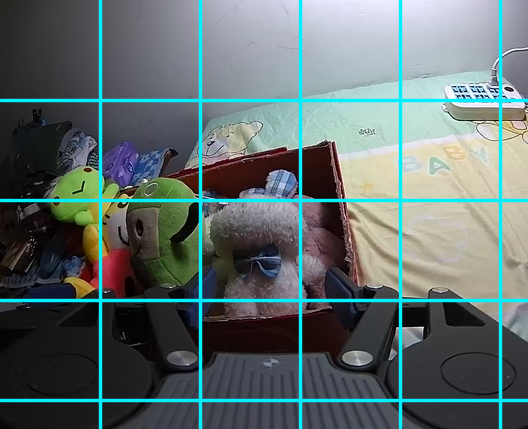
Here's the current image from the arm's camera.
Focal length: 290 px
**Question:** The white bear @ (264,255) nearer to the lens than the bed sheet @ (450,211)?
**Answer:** yes

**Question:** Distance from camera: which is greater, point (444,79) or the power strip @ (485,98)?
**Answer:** point (444,79)

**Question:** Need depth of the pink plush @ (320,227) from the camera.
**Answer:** about 11.6 inches

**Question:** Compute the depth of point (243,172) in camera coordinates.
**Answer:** about 13.4 inches

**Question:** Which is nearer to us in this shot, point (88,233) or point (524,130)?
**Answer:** point (88,233)

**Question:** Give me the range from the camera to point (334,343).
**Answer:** about 9.0 inches

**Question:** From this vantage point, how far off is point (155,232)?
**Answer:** about 9.4 inches

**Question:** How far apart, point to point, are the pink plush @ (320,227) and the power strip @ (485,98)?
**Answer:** about 17.4 inches

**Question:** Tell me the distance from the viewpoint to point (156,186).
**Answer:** about 10.0 inches

